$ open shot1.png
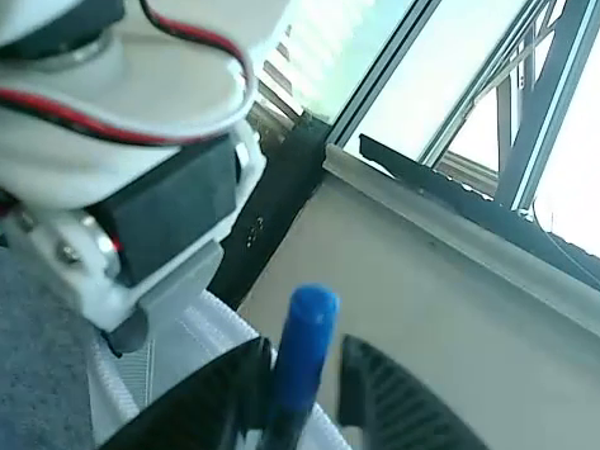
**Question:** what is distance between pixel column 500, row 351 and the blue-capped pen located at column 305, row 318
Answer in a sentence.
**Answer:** Pixel column 500, row 351 and the blue-capped pen located at column 305, row 318 are 0.43 m apart.

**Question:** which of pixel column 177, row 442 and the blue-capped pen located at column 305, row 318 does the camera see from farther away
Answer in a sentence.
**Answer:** Measured from the camera, the farther of pixel column 177, row 442 and the blue-capped pen located at column 305, row 318 is the blue-capped pen located at column 305, row 318.

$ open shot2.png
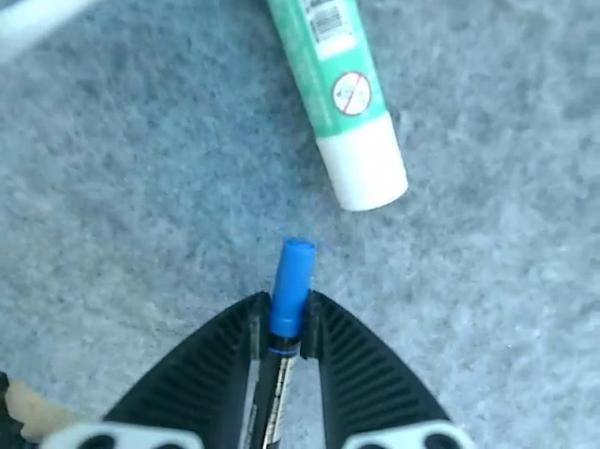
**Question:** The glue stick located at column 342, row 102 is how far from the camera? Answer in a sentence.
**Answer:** The distance from the camera to the glue stick located at column 342, row 102 is 0.10 m.

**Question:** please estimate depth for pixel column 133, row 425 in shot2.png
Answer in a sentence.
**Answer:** The camera is separated from pixel column 133, row 425 in shot2.png by 0.08 m.

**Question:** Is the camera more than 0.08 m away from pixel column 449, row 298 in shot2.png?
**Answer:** Yes

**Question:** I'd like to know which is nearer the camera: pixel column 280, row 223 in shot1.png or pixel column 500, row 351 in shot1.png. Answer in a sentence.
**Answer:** Of pixel column 500, row 351 in shot1.png and pixel column 280, row 223 in shot1.png, the one nearer the lens is pixel column 500, row 351 in shot1.png.

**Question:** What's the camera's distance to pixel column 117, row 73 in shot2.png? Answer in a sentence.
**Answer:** From where the picture was taken, pixel column 117, row 73 in shot2.png is about 0.12 m away.

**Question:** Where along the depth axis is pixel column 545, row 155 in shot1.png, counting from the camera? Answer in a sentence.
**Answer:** Pixel column 545, row 155 in shot1.png is at a depth of 0.92 m.

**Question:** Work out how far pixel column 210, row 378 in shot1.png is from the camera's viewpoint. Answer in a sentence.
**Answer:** Pixel column 210, row 378 in shot1.png has a depth from the camera of 0.11 m.

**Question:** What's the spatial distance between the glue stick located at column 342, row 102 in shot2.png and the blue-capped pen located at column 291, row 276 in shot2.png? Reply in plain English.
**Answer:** Straight-line distance, the glue stick located at column 342, row 102 in shot2.png to the blue-capped pen located at column 291, row 276 in shot2.png: 0.05 m.

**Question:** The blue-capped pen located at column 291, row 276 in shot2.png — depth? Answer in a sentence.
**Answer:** The blue-capped pen located at column 291, row 276 in shot2.png is at a depth of 0.12 m.

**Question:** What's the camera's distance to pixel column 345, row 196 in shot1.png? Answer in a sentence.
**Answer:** The distance between the lens and pixel column 345, row 196 in shot1.png is 0.70 m.

